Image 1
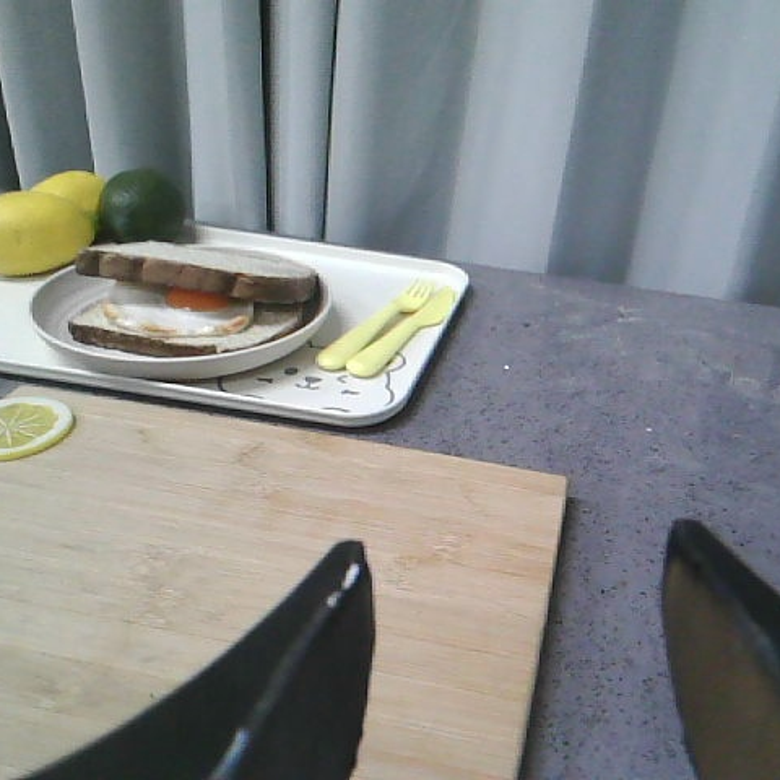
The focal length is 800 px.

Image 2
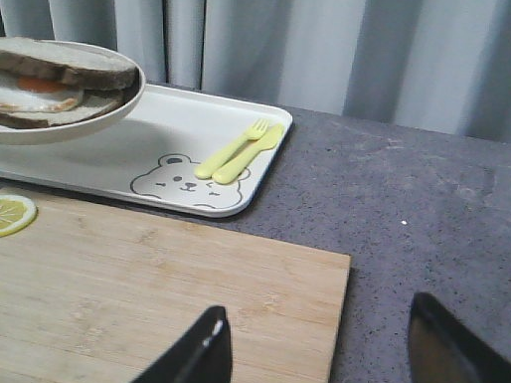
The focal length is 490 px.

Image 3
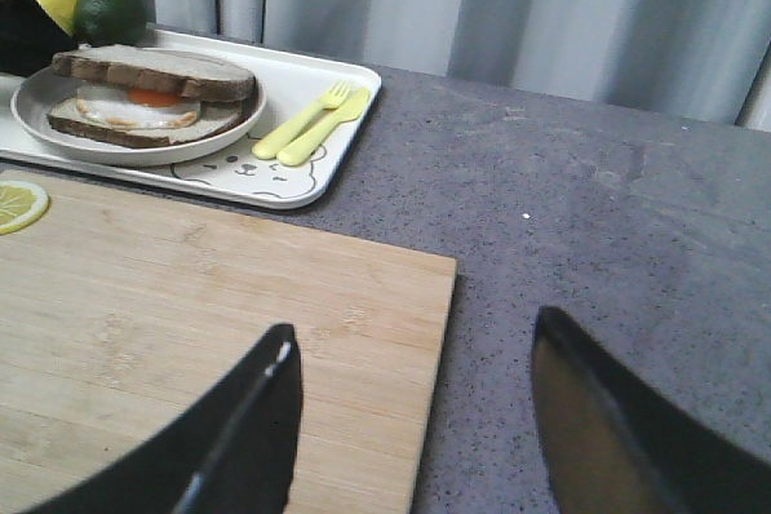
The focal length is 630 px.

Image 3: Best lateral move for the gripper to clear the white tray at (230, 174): right.
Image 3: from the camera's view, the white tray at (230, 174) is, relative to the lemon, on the right.
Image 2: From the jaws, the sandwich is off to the left as seen in the photo.
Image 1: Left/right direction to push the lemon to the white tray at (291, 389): right.
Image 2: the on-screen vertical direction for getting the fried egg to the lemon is down
